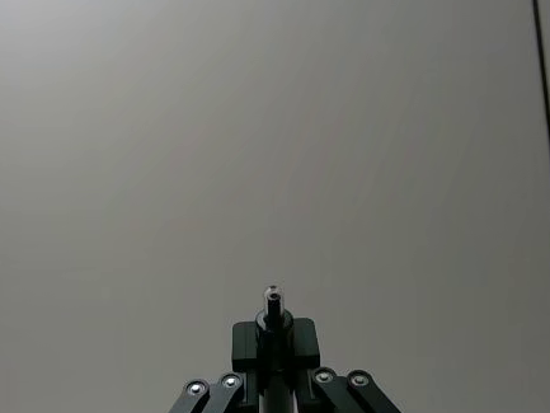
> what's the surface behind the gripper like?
it's a plain, smooth grey surface with a dark line near the right edge.
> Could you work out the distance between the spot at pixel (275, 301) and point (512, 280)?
32.4 centimetres
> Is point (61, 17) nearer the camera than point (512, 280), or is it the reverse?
Point (512, 280)
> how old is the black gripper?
can't tell from the photo
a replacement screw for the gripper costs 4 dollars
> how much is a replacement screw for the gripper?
4 dollars
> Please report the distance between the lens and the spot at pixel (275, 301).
16.1 centimetres
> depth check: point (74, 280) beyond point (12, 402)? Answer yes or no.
No
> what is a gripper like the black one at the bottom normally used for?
grabbing and holding things
